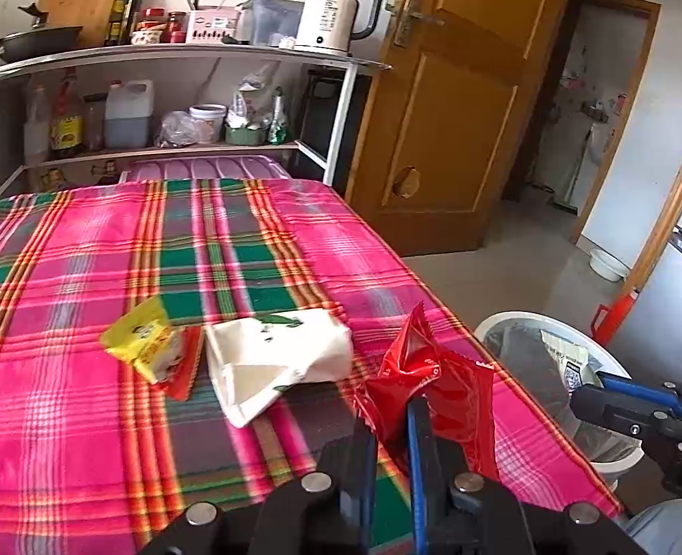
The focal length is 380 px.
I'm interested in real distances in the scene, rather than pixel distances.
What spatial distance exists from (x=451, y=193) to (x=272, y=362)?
1386 millimetres

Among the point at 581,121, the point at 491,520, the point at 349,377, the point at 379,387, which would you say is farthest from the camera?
the point at 581,121

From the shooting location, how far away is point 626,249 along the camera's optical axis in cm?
193.2

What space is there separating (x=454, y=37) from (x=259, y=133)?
0.729m

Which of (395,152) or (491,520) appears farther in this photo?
(395,152)

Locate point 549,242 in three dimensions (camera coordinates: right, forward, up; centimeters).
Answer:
(135.9, 219.9, 25.5)

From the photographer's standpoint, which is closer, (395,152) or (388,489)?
(388,489)

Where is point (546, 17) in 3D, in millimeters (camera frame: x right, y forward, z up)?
(798, 1115, 1124)

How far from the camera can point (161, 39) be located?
2.929 ft

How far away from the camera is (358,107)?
1178 mm

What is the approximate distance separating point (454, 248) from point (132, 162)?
136.4 cm

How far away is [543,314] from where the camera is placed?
4.589 ft

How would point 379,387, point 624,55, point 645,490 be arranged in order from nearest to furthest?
point 379,387, point 645,490, point 624,55

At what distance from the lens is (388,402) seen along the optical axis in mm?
118

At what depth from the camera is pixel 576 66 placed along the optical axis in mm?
2483

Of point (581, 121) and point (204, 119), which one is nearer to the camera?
point (204, 119)

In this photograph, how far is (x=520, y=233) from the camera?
7.150 feet

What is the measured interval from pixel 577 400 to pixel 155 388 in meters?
0.239

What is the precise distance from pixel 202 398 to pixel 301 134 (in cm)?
123.8

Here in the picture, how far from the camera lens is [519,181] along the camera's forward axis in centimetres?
277.8

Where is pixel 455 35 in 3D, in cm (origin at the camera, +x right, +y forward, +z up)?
(35.4, 104.0, 83.2)

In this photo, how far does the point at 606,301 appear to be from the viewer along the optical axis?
164.7 centimetres

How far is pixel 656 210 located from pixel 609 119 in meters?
1.677
